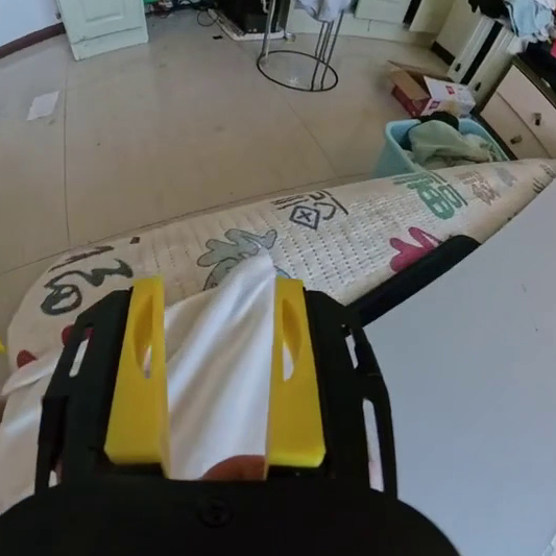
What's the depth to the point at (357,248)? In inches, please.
12.3 in or so.
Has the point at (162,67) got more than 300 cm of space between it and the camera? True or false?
false
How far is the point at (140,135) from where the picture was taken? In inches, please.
Roughly 37.9 in.
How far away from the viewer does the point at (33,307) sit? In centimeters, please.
Close to 22.5 cm.
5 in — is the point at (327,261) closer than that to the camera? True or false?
false
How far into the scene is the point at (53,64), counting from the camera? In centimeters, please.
The camera is 107.3 cm from the point at (53,64).
